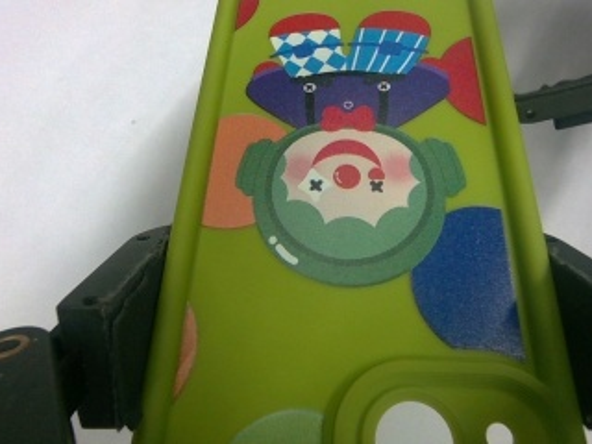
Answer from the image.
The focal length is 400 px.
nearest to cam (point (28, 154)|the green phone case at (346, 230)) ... The green phone case at (346, 230).
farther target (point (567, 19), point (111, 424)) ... Point (567, 19).
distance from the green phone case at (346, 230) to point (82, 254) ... 12.5 cm.
